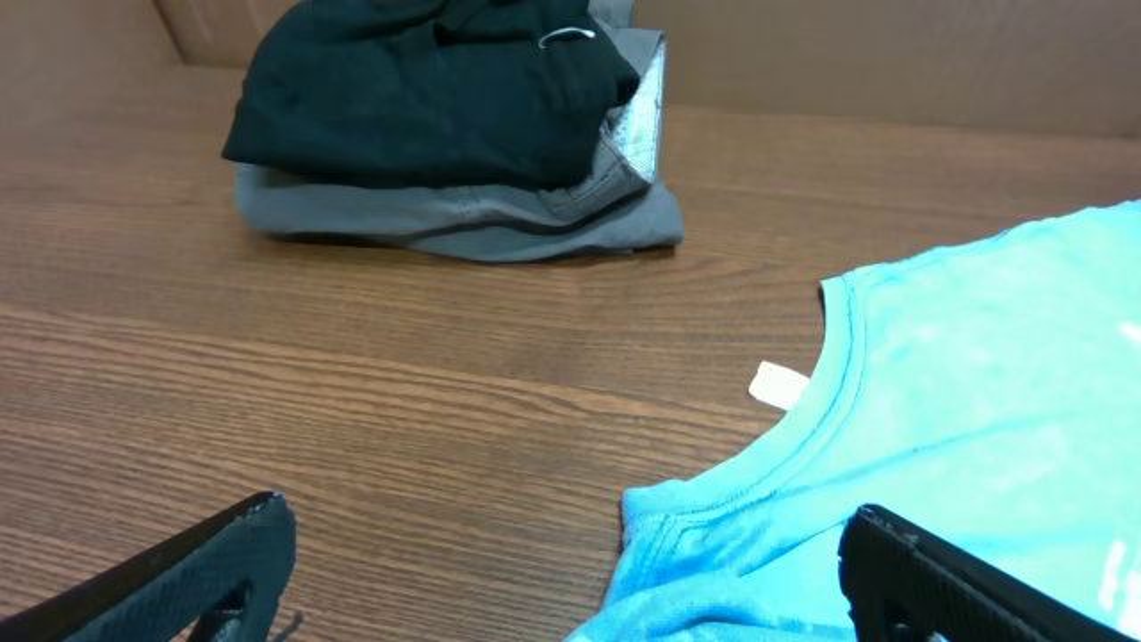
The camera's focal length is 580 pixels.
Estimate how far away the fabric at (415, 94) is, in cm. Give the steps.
Real span ≈ 21.7 cm
Endpoints: (243, 94), (632, 94)
Span in pixels = 632 - 243 = 389 px
Distance = focal length · real span / span in pixels = 580 · 21.7 / 389 = 32.4 cm
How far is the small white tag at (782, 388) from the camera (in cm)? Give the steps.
Real span ≈ 2.2 cm
Endpoints: (756, 375), (799, 397)
Span in pixels = √((799 - 756)² + (397 - 375)²) = 48 px
Distance = focal length · real span / span in pixels = 580 · 2.2 / 48 = 26.6 cm
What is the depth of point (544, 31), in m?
0.358
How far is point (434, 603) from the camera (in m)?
0.203
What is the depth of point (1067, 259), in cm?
36.2
